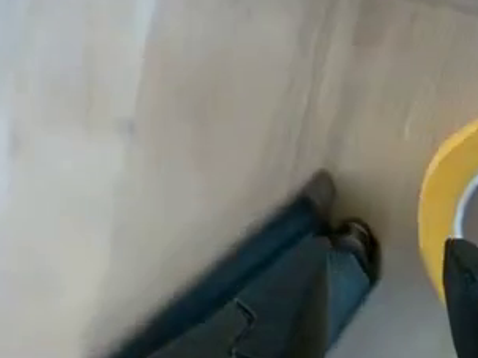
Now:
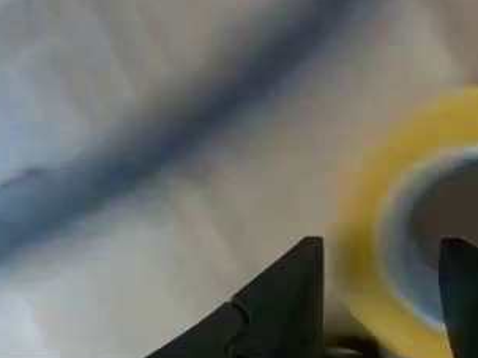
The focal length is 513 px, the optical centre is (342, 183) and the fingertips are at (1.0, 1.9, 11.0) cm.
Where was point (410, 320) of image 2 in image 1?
[446, 228]
